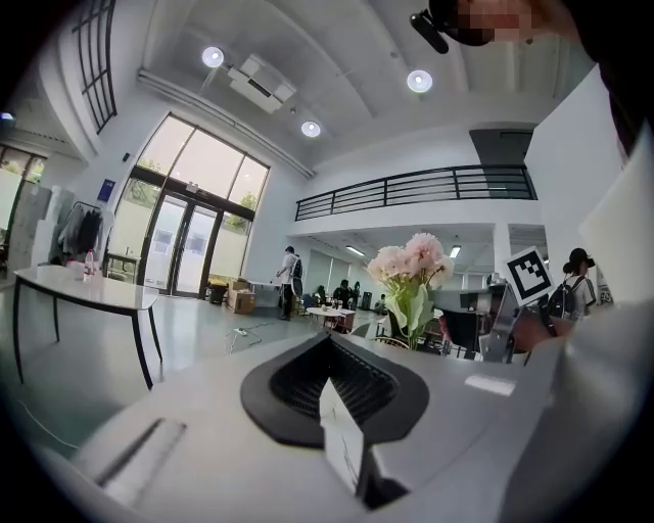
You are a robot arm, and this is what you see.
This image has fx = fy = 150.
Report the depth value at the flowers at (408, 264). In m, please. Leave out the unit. 0.23
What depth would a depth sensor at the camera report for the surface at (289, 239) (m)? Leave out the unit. 5.05
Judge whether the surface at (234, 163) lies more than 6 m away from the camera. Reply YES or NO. NO
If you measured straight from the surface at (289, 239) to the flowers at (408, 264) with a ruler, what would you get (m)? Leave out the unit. 5.05
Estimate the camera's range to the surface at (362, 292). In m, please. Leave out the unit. 6.58
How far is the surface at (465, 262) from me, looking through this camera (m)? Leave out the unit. 4.16
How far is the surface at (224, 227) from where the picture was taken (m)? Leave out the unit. 3.72
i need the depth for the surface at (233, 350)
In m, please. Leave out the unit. 1.63
